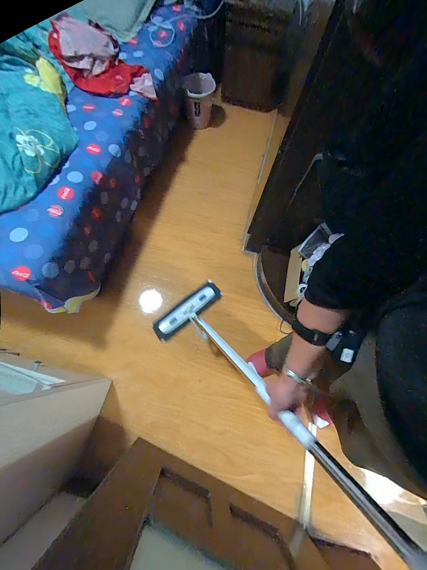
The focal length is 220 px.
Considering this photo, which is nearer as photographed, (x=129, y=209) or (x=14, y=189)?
(x=14, y=189)

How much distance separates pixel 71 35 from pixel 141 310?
1.33 m

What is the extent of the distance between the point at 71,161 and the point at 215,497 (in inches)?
57.71

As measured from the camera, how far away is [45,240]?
2.669 ft

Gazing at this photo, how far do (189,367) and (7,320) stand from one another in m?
0.91

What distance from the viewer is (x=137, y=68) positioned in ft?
3.52

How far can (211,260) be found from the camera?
1.29 m

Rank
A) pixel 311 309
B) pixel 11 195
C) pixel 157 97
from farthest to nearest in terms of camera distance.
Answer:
pixel 157 97 > pixel 11 195 > pixel 311 309

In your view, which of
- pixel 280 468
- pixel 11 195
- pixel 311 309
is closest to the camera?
pixel 311 309

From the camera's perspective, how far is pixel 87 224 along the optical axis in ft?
3.08

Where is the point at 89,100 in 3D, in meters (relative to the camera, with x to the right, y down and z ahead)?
(-0.594, -0.881, 1.038)

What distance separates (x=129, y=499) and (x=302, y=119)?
145.6cm

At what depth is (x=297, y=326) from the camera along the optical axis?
389 millimetres

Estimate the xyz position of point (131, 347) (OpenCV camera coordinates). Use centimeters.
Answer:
(-42.6, 32.7, 113.0)

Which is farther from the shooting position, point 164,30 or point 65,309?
point 164,30

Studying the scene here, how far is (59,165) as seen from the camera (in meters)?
0.85

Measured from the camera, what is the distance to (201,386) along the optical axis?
3.508 feet

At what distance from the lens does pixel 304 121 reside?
0.64 metres

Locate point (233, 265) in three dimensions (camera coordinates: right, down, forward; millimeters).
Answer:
(121, -116, 1310)

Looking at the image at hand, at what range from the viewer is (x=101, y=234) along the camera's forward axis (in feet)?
3.32

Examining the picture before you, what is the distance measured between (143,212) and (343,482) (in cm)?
129.8

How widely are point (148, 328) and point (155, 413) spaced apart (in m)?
0.41

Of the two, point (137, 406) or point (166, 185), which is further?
point (166, 185)
